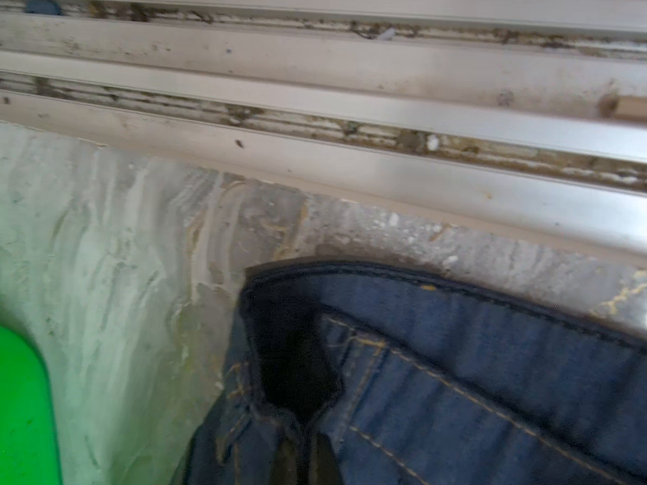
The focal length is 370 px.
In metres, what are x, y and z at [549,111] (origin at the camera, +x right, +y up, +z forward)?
(0.087, 0.047, 0.149)

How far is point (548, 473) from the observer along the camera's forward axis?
0.409 feet

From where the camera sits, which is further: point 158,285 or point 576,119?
point 158,285

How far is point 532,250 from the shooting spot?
0.119m

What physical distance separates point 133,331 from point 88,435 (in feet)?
0.291

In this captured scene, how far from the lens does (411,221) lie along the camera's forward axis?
0.415 feet

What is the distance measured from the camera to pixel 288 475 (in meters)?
0.077

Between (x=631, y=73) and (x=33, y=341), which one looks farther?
(x=33, y=341)

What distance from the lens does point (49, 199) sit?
17.0 cm

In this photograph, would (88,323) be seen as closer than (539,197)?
No

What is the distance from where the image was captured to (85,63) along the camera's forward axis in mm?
168

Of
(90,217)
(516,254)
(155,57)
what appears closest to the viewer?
(516,254)

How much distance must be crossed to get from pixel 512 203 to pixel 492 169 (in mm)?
13

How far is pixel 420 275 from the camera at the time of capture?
127 mm

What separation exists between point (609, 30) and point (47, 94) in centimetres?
25.3

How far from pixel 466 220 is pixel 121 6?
20.5 cm

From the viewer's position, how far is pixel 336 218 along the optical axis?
0.133 meters

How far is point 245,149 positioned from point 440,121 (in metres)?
0.078

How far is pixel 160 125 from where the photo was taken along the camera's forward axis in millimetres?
164

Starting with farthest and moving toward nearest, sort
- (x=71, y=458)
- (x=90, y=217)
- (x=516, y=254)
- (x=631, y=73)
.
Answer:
(x=71, y=458) > (x=90, y=217) > (x=631, y=73) > (x=516, y=254)

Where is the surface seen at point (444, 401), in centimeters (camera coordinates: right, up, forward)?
(4.2, -5.2, 13.0)

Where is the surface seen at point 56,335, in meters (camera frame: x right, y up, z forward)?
(-0.151, -0.049, 0.194)

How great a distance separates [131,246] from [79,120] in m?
0.068
